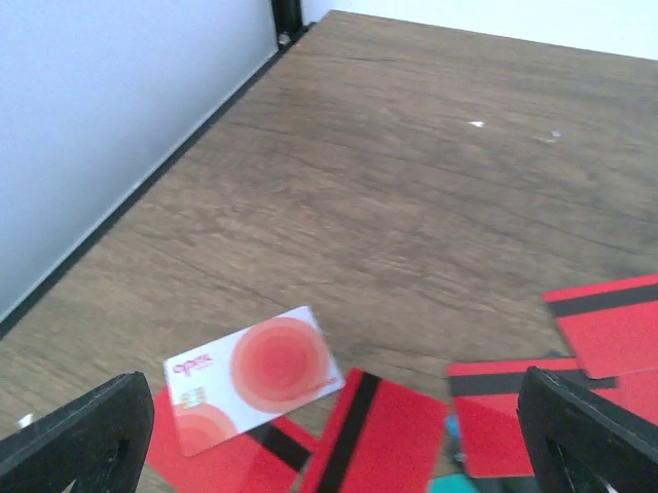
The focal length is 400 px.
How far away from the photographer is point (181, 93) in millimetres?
399

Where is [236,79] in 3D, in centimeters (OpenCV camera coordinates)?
(-11.3, -20.0, 47.1)

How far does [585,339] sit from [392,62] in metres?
0.316

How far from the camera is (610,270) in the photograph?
0.812 feet

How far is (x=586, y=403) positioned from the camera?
0.074 meters

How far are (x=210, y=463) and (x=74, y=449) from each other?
0.142 meters

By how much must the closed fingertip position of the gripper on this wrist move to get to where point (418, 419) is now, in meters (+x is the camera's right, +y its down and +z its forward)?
(0.042, 0.050, 0.104)

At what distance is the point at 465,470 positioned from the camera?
0.604 ft

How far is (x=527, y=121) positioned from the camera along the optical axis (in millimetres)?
339

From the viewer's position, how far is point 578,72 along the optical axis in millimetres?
381

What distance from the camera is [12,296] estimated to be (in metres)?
0.303

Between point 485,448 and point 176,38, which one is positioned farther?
point 176,38

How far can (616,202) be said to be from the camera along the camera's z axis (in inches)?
11.05

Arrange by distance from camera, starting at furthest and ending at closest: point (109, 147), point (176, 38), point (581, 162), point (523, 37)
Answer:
1. point (523, 37)
2. point (176, 38)
3. point (109, 147)
4. point (581, 162)

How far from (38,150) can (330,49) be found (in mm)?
290

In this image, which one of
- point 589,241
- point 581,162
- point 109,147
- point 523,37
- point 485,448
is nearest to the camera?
point 485,448

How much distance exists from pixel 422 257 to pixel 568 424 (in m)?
0.188

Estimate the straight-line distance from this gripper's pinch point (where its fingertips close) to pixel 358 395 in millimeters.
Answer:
121

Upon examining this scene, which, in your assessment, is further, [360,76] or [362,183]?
[360,76]

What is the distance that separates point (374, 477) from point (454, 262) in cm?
13.4

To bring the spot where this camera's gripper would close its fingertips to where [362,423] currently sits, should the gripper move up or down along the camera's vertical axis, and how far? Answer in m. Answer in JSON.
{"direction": "down", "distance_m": 0.052}

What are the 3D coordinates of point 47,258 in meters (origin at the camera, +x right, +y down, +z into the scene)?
(-0.230, 0.007, 0.321)

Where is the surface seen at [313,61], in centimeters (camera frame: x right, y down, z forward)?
(-2.1, -19.6, 41.5)

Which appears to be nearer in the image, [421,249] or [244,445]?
[244,445]

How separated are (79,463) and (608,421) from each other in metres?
0.091

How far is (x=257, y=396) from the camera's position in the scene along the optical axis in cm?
20.9

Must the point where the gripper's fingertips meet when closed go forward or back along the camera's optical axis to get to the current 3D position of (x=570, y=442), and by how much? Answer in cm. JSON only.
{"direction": "back", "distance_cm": 2.0}
